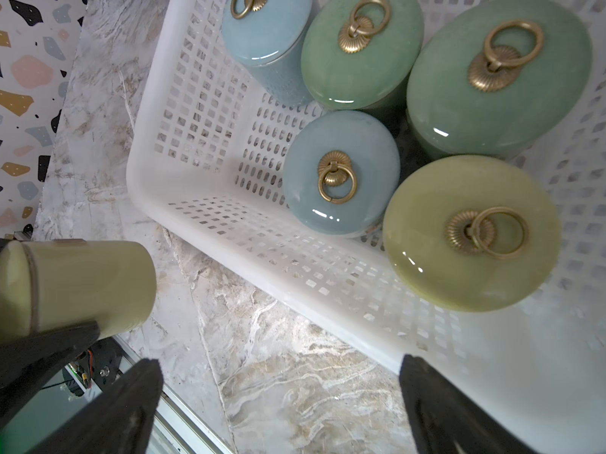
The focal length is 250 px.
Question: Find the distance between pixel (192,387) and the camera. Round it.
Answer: The camera is 32 centimetres from pixel (192,387).

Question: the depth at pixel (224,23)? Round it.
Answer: Pixel (224,23) sits about 20 centimetres away.

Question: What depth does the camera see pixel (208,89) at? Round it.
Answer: 25 centimetres.

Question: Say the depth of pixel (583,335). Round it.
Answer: The camera is 14 centimetres from pixel (583,335).

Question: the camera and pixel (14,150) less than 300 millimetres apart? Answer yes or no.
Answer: No

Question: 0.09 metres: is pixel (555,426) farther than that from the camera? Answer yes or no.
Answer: Yes

